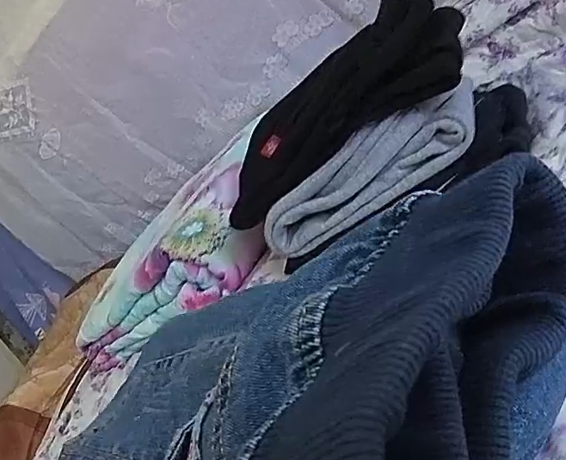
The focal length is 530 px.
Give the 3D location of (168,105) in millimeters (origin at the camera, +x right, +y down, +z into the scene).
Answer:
(-228, -252, 1019)

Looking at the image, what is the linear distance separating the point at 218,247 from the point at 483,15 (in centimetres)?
46.2

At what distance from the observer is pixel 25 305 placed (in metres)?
1.625

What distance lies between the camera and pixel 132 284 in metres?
0.732

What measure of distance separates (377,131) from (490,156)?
0.337 feet

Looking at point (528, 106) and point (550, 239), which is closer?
point (550, 239)

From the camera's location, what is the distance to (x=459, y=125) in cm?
43.2

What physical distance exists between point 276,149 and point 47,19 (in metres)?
0.799

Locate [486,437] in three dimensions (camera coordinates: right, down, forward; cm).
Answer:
(3.8, 3.8, 8.8)

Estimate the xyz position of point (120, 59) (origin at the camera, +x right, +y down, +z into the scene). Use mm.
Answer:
(-327, -351, 997)

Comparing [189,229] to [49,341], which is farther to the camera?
[49,341]

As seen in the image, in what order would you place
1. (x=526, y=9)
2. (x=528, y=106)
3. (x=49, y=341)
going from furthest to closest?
(x=49, y=341) > (x=526, y=9) > (x=528, y=106)

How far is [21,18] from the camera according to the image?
1.022m

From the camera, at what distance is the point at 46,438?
788 millimetres

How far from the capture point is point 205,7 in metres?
0.890

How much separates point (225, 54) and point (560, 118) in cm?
63.5

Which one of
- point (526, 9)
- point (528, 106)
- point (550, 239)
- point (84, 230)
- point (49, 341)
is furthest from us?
point (84, 230)

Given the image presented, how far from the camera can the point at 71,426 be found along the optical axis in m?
0.712

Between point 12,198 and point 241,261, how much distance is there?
3.017 ft

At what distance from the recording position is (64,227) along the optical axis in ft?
4.221

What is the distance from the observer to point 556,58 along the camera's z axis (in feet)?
1.794

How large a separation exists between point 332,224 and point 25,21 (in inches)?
37.15
